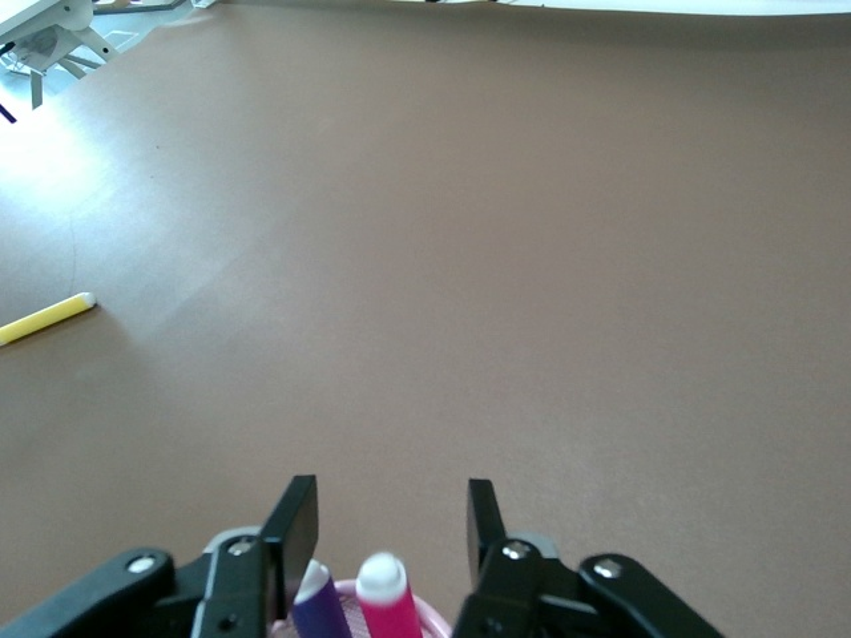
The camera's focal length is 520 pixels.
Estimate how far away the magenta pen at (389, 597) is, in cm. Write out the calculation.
Physical size ≈ 1.4 cm
Endpoints: (360, 606), (410, 592)
Size in the image = √((410 - 360)² + (606 - 592)²) = 52 px
Depth = focal length · physical size / size in the image = 520 · 1.4 / 52 = 14.0 cm
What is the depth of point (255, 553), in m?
0.115
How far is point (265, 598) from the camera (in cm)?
9.8
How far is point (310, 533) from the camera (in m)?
0.154
